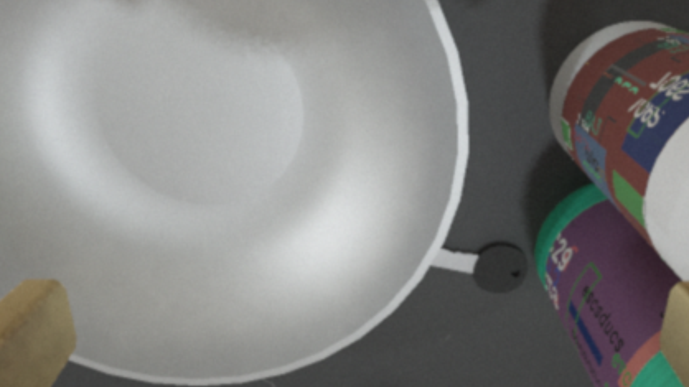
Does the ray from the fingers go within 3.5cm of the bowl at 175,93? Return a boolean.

false

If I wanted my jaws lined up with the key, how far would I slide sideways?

right 4.9cm

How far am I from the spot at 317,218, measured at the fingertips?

13.5cm

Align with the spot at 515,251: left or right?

right

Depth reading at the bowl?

21.7cm

